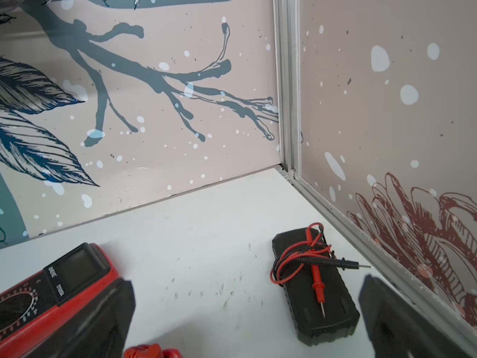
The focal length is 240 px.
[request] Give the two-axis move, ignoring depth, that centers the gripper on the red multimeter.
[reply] 0.253 m left, then 0.186 m down
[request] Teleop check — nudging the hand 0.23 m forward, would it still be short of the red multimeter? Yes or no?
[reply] no
